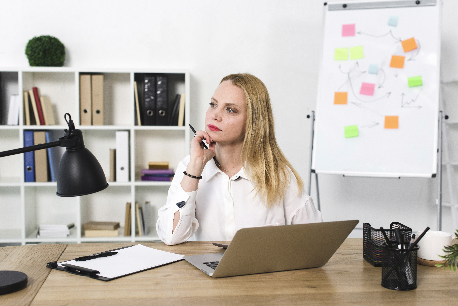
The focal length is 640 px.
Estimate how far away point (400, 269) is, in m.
1.500
